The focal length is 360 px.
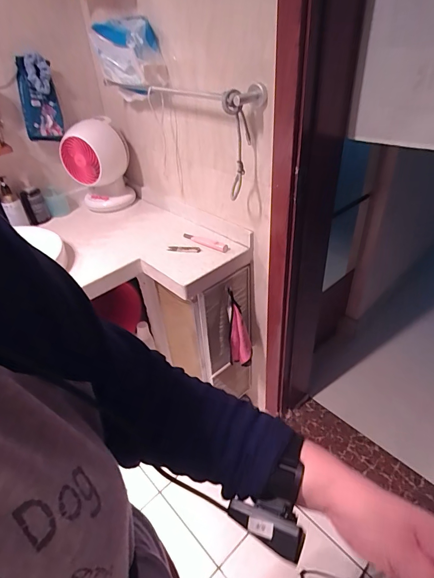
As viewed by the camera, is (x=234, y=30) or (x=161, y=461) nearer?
(x=161, y=461)

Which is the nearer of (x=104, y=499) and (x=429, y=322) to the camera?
(x=104, y=499)

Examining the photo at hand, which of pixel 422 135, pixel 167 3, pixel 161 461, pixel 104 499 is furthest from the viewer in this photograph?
pixel 167 3

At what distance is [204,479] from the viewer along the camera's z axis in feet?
1.176

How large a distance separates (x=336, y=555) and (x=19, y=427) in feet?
3.917

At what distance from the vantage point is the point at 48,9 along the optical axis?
3.205 ft

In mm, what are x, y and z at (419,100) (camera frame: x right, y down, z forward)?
(419, -390, 741)

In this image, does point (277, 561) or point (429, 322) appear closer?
point (277, 561)

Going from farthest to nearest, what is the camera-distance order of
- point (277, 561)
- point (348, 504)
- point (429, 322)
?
point (429, 322), point (277, 561), point (348, 504)

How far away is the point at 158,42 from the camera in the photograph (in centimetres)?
88.7

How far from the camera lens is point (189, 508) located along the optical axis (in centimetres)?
115.6

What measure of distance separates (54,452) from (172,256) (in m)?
0.818

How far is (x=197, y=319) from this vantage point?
107.1 centimetres

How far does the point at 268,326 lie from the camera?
1151 millimetres

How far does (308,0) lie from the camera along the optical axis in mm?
531

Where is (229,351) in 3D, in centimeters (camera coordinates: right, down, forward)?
(4.0, 20.5, 118.5)

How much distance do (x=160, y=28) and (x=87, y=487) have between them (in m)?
0.995

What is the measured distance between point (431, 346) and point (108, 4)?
173.3cm

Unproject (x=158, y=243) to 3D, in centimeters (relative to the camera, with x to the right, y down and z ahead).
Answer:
(-17.4, -13.6, 106.3)

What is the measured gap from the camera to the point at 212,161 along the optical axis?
0.980 meters

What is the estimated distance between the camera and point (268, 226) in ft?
3.127

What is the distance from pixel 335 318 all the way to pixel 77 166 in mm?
1270

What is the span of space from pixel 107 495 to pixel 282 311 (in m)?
0.923
